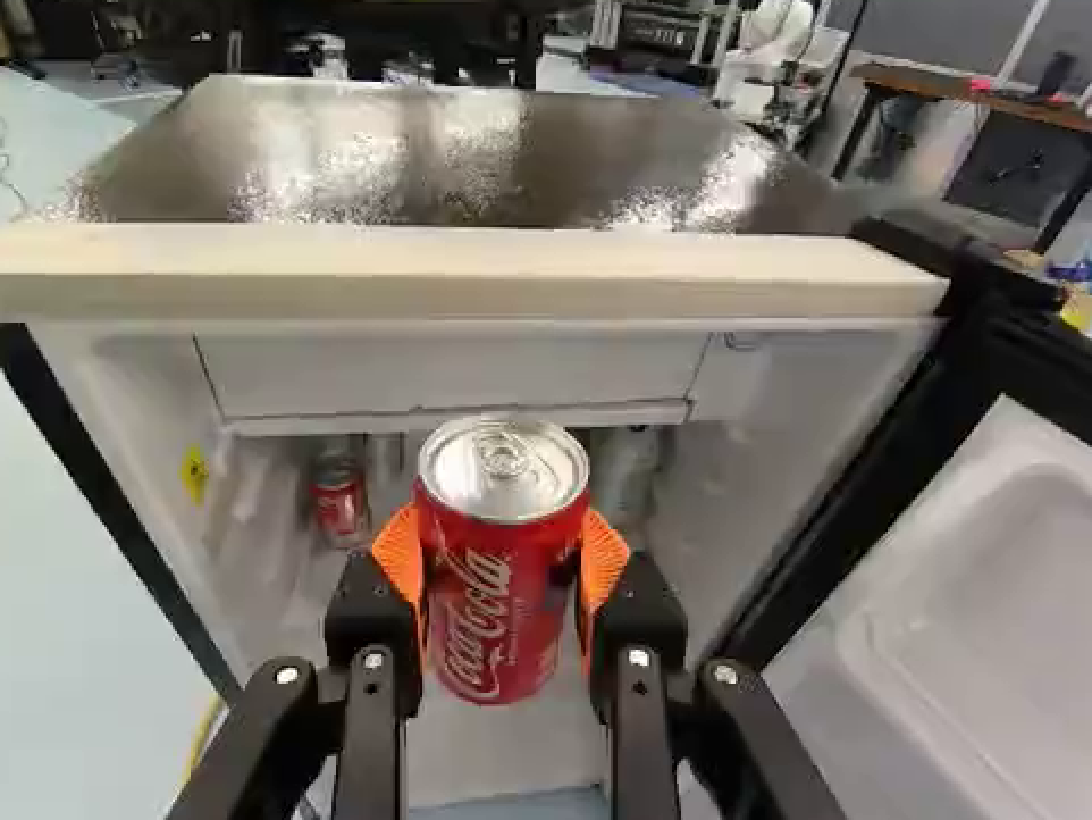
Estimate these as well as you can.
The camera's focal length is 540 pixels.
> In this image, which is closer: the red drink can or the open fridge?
red drink can
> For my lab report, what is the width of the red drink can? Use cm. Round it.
3
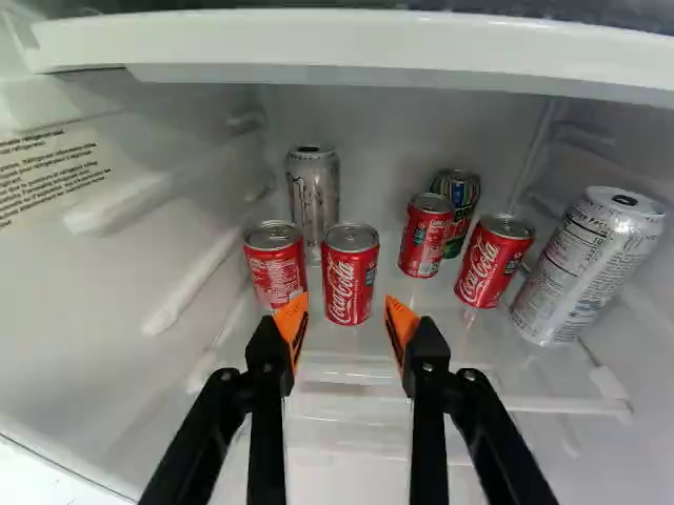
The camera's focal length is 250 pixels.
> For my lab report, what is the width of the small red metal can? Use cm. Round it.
5
